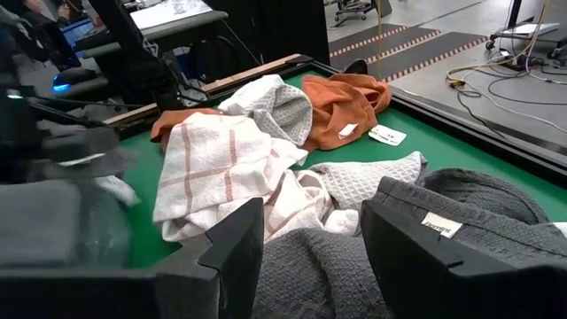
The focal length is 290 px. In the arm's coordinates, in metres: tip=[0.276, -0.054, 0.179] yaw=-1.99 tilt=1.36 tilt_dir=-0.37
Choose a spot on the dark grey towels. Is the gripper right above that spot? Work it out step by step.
Dark grey towels: at (320, 265)
Where the gripper would land: (328, 272)
Offset right in the image ≈ -0.005 m
Offset up in the image ≈ 0.011 m
Image right, in the arm's axes = (cos(yaw), sin(yaw)) = (cos(-1.99), sin(-1.99)) = (-0.407, -0.913)
Image up, in the arm's axes = (-sin(yaw), cos(yaw)) = (0.913, -0.407)
Move = offset right * image right + offset up * image up = -0.005 * (-0.407, -0.913) + 0.011 * (0.913, -0.407) = (0.012, 0.000) m
Target = tip + move = (0.276, -0.054) + (0.012, 0.000) = (0.288, -0.054) m
Length of the move = sqrt(0.012^2 + 0.000^2) = 0.012 m
Lined up (within 0.02 m)? 0.012 < 0.02, so yes
